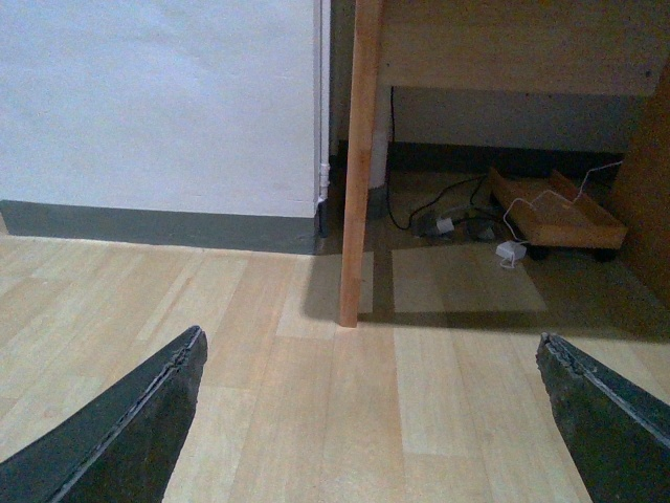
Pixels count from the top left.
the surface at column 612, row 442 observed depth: 7.8 cm
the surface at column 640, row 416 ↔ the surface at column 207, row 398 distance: 72.6 cm
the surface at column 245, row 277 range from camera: 101.7 cm
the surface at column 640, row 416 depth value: 7.2 cm
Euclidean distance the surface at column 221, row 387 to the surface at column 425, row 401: 35.6 cm
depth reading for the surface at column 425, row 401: 71.4 cm
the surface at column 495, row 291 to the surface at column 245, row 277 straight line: 60.3 cm
